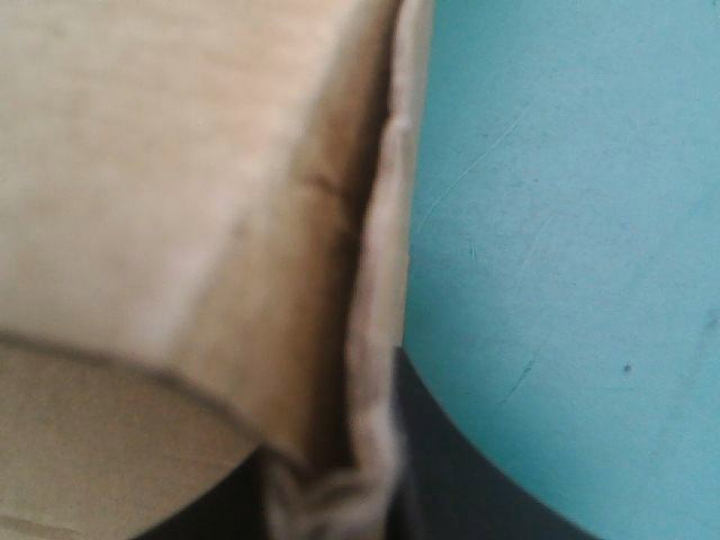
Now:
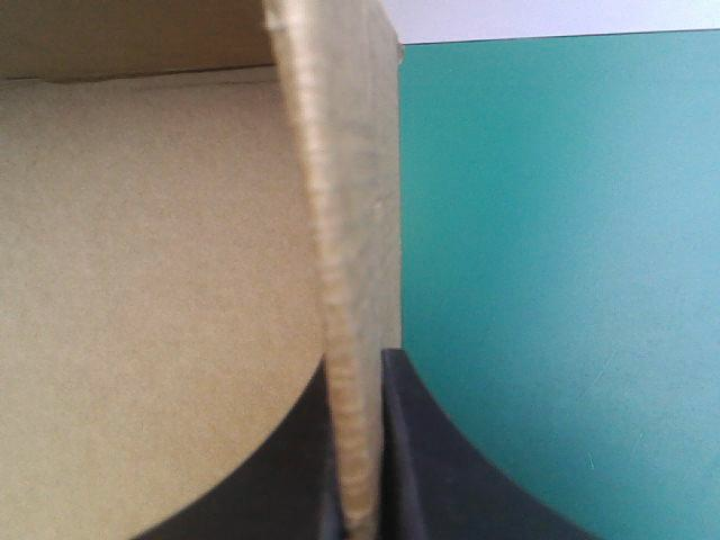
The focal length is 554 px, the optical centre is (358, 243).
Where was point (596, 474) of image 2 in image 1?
[476, 270]
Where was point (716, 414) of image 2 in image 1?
[664, 191]
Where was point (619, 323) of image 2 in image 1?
[544, 59]
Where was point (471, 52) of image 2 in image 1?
out of view
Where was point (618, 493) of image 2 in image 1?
[503, 297]
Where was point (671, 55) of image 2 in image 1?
out of view
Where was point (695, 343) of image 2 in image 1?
[651, 91]
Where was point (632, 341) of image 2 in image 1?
[559, 86]
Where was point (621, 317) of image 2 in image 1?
[549, 51]
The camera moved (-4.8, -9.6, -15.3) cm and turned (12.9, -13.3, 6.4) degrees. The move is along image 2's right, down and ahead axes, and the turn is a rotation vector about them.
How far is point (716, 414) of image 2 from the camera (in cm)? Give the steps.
In image 1: (664, 191)
Lens distortion: small
With the camera's turn undone = (664, 191) rotated by (-12.9, 13.3, -6.4) degrees = (857, 270)
Disparity in y = 270 - 414 = -144 px
Pixels from centre = 270 - 243 = 27 px
Depth = (focal length * move down - pixels from centre * move ahead) / disparity = (554 * (-9.6) - 27 * (-15.3)) / (-144) = (-5318.4 - (-413.1)) / (-144) = -4905.3 / (-144) = 34.1 cm
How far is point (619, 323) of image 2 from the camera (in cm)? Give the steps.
In image 1: (544, 59)
Lens distortion: small
With the camera's turn undone = (544, 59) rotated by (-12.9, 13.3, -6.4) degrees = (670, 150)
Disparity in y = 150 - 323 = -173 px
Pixels from centre = 150 - 243 = -93 px
Depth = (focal length * move down - pixels from centre * move ahead) / disparity = (554 * (-9.6) - (-93) * (-15.3)) / (-173) = (-5318.4 - 1422.9) / (-173) = -6741.3 / (-173) = 39.0 cm
